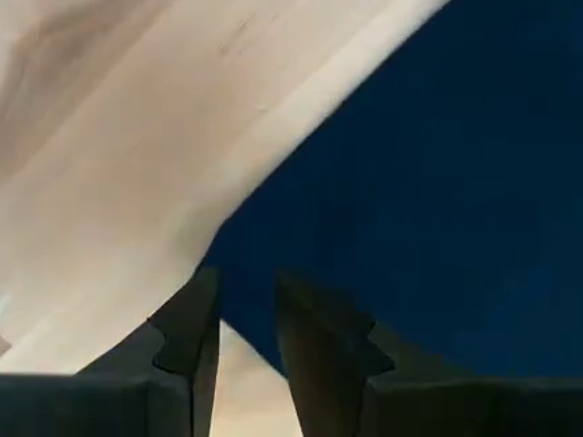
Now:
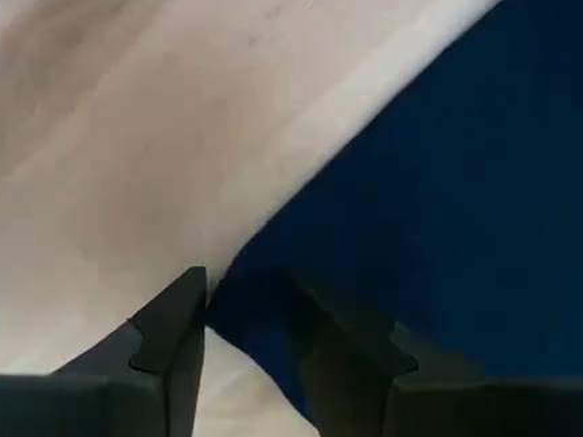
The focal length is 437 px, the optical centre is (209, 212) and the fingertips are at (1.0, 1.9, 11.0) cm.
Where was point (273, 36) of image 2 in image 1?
[241, 47]
